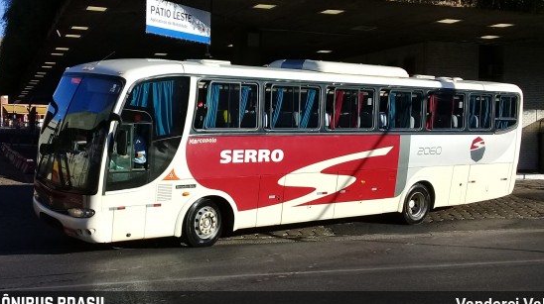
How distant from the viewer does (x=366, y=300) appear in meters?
7.80

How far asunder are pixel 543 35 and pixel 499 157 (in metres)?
6.78

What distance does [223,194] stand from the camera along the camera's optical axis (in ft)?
37.7

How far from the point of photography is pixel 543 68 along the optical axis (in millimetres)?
24753

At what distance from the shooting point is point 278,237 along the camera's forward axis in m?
13.1

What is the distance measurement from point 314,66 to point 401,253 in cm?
414

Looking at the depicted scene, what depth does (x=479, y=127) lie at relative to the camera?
15.7 meters

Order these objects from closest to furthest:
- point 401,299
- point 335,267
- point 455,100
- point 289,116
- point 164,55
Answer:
point 401,299
point 335,267
point 289,116
point 455,100
point 164,55

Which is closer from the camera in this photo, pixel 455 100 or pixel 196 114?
pixel 196 114

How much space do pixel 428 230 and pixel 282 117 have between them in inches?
177

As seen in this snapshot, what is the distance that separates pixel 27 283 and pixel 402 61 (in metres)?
18.7

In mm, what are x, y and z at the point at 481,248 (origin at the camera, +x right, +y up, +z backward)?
(3794, -1740, -12080)

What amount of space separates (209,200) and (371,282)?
12.0ft

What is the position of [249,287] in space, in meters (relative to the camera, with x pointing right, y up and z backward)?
(-0.28, -1.71, -8.43)

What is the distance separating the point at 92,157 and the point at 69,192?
71 centimetres

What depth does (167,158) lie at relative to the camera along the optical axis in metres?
10.7

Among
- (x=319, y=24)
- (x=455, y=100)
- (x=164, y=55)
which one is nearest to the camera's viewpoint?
(x=455, y=100)

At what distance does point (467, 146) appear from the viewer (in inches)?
606

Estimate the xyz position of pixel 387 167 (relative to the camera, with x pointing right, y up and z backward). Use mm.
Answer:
(2438, -335, -14087)

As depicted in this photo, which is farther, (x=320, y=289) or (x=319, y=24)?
(x=319, y=24)

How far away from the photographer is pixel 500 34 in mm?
20713

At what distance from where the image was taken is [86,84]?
10.7 metres
